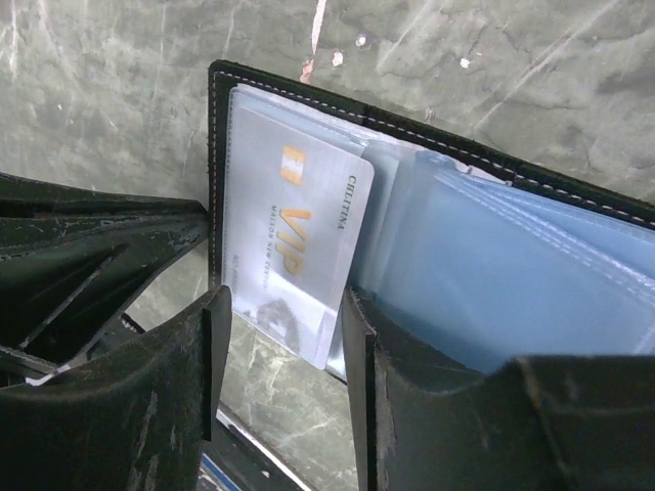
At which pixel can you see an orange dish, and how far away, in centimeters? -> I don't see an orange dish.
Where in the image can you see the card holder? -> (525, 266)
